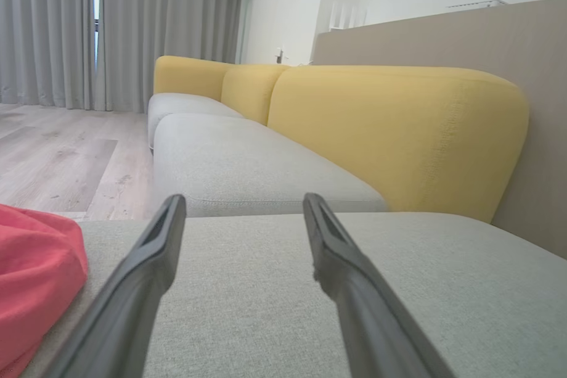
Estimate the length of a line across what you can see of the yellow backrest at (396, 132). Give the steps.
True span: about 39.8 cm
Edge pixels: (388, 202), (404, 67)
Span in the image = sqrt((404 - 388)^2 + (202 - 67)^2) = 136 px
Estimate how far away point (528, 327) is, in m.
0.298
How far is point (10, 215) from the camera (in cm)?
22.6
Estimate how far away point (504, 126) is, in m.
0.714
